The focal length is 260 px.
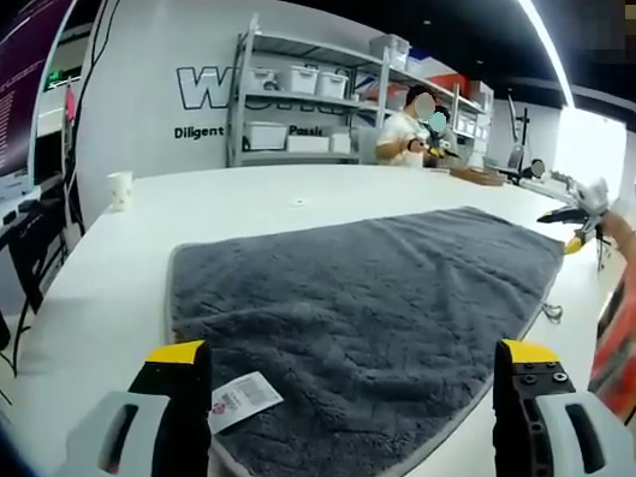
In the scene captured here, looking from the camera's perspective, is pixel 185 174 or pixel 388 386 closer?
pixel 388 386

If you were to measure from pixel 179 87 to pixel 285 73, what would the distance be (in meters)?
1.109

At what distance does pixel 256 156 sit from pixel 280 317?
216.6 cm

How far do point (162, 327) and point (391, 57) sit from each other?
323.1cm

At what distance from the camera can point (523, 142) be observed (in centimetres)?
161.2

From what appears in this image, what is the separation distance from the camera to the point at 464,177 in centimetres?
130.7

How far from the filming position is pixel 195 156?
234.8 cm

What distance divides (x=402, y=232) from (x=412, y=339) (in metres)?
0.259

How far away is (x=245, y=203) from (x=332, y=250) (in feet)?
0.916

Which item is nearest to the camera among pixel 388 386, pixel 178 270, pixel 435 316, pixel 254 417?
pixel 254 417

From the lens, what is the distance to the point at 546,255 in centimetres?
34.9

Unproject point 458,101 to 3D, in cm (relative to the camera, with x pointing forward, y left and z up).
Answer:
(317.8, -217.7, 220.3)

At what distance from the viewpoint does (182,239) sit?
357mm

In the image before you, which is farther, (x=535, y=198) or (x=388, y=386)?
(x=535, y=198)

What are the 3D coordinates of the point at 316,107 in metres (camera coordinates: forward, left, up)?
(2.789, 0.050, 1.571)

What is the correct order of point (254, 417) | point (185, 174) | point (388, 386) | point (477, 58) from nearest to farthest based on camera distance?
point (254, 417) → point (388, 386) → point (185, 174) → point (477, 58)

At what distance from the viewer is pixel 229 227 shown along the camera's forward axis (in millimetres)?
412

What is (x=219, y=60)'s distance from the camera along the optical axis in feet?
6.654

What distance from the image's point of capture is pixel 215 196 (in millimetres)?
594

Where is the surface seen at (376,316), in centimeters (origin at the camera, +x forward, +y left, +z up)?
(22.3, -5.3, -7.2)

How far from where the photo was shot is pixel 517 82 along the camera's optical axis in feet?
10.887

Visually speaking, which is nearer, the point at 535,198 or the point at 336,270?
the point at 336,270

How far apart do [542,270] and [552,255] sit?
110 millimetres
